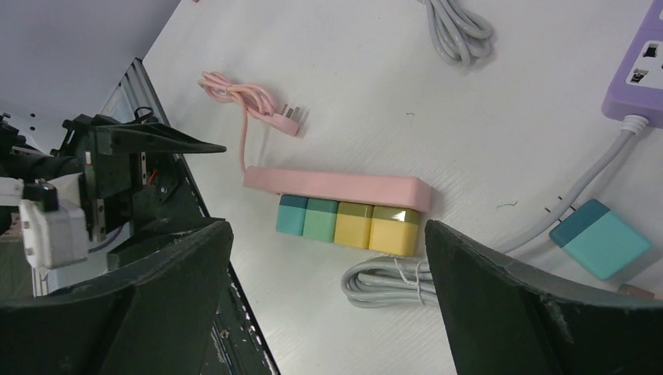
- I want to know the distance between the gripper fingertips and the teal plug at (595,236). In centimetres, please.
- 20.9 centimetres
